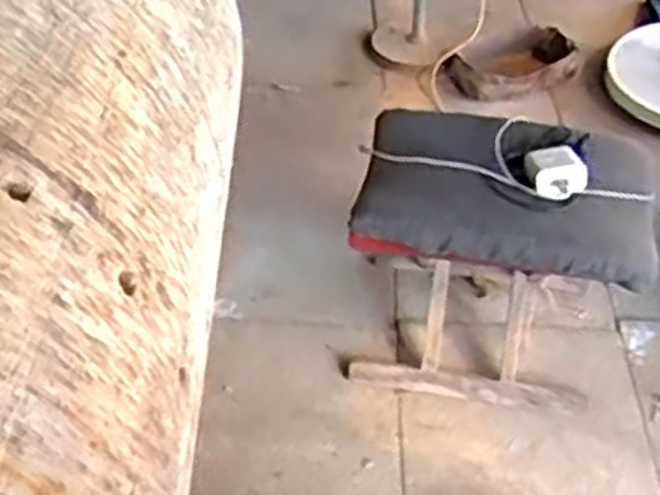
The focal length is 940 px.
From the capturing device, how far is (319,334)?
126.1 centimetres

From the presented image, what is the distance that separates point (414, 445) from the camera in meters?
1.132

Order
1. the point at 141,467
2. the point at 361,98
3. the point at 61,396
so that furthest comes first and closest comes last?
1. the point at 361,98
2. the point at 141,467
3. the point at 61,396

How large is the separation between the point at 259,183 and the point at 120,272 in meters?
0.886

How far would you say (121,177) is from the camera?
628mm

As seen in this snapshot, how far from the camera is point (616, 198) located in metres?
1.056

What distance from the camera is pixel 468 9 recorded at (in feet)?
5.536

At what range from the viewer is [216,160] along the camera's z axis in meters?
0.823

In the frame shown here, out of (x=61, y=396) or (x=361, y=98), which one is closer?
(x=61, y=396)

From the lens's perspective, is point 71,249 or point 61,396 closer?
point 61,396

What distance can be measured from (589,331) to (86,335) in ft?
2.894

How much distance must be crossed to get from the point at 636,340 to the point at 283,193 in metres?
0.557

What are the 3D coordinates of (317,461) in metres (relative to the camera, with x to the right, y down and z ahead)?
(-0.015, 0.255, 1.125)

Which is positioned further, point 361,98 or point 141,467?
point 361,98

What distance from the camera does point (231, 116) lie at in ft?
2.948

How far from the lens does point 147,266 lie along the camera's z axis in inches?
24.45

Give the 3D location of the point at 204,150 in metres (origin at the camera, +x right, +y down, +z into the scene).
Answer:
(-0.106, -0.082, 0.792)

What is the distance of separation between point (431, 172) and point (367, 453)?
1.117ft

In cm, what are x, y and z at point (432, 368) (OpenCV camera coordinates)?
(12.7, 15.2, 118.5)

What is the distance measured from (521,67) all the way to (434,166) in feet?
2.215

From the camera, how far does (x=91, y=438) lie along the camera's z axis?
503 mm

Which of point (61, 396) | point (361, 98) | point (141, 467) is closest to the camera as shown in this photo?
point (61, 396)

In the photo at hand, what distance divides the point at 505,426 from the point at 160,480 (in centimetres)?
66.0
